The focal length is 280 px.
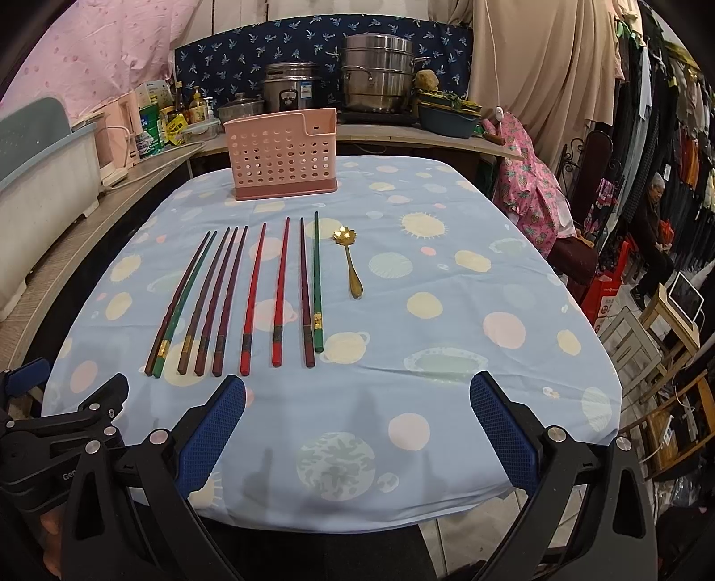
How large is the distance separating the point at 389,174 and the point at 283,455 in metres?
0.531

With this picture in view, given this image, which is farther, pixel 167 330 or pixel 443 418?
pixel 167 330

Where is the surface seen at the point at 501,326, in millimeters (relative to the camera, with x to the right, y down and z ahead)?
(141, 25, 250)

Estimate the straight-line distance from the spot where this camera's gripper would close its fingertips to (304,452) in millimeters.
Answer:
86

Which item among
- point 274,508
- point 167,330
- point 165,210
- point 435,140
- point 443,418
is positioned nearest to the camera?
point 274,508

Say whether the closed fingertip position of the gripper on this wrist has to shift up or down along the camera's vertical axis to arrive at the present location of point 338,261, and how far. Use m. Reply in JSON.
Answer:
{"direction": "up", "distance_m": 0.081}

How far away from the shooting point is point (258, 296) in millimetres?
273

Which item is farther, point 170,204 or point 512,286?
point 170,204

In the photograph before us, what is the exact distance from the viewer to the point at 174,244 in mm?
347

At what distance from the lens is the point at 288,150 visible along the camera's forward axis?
393mm

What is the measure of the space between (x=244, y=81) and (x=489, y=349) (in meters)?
1.466

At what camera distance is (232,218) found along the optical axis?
0.392 meters

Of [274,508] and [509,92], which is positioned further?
[509,92]

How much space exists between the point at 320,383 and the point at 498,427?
0.150 meters

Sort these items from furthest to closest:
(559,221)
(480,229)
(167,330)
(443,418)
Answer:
(559,221) > (480,229) > (167,330) > (443,418)

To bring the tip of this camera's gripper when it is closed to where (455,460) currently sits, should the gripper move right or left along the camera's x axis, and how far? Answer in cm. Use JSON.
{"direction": "right", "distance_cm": 6.6}

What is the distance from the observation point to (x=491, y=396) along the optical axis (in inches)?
3.56

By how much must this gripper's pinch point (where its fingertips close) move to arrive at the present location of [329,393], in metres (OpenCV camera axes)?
(-0.024, 0.034, 0.072)

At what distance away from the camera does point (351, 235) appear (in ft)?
1.137

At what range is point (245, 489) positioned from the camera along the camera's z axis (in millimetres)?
142

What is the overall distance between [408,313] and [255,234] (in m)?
0.236

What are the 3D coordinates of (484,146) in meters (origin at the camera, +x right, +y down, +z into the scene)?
(0.436, -0.536, 0.786)

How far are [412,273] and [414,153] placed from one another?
717mm

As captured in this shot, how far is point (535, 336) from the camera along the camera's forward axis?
23.8 centimetres

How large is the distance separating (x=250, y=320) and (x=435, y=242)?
245 millimetres

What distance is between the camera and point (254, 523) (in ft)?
0.423

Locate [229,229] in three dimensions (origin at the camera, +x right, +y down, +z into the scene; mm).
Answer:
(-191, -104, 367)
